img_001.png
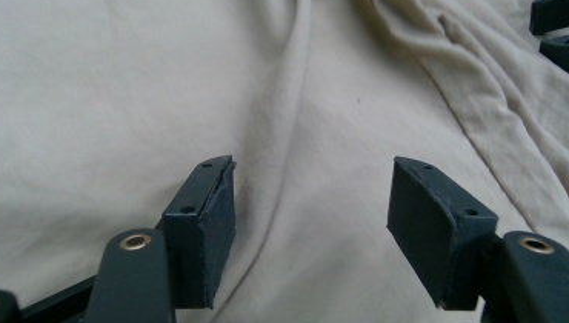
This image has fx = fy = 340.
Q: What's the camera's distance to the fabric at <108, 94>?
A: 0.146 meters.
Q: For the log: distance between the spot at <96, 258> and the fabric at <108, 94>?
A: 0.073 meters.
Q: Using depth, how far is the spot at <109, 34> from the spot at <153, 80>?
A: 0.031 meters.
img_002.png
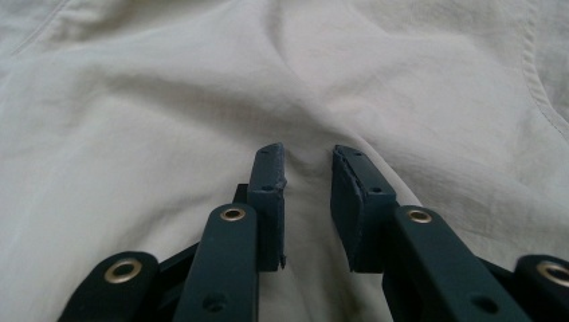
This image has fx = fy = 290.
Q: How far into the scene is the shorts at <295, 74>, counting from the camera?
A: 0.164 meters.
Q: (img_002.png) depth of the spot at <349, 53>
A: 0.177 meters.
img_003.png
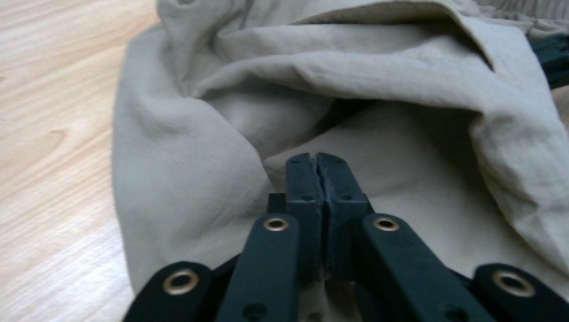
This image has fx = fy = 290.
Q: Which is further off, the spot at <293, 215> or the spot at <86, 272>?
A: The spot at <86, 272>.
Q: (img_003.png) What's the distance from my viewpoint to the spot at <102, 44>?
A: 0.199 meters.
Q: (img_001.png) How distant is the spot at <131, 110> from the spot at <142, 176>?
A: 0.031 meters.
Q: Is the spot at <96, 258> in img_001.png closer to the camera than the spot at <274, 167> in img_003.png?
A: Yep.
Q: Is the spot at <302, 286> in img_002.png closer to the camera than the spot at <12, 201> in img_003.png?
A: Yep.
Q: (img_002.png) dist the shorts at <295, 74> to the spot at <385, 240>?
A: 0.112 meters.
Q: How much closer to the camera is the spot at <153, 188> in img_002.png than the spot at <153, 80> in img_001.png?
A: 0.024 meters.
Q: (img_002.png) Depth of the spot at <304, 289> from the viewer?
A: 0.110 meters.
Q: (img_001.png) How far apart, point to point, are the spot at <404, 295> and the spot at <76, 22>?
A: 0.192 meters.
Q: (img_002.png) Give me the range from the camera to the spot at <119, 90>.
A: 0.160 meters.
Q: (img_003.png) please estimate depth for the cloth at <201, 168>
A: 0.120 meters.
